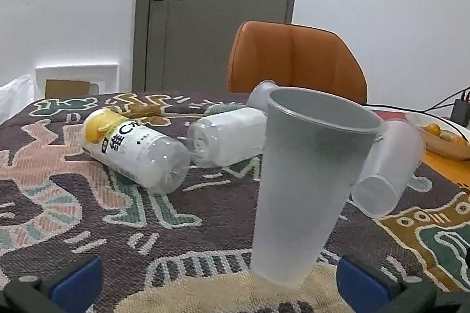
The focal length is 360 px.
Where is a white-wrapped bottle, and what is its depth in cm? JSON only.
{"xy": [225, 136], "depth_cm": 41.8}
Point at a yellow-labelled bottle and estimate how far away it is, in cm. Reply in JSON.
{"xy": [135, 150], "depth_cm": 36.1}
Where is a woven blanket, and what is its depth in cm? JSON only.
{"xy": [34, 198], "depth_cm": 34.6}
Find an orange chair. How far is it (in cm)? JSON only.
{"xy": [292, 59], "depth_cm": 103.0}
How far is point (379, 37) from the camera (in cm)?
125.3
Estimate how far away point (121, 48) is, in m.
1.72
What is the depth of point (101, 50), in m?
1.69
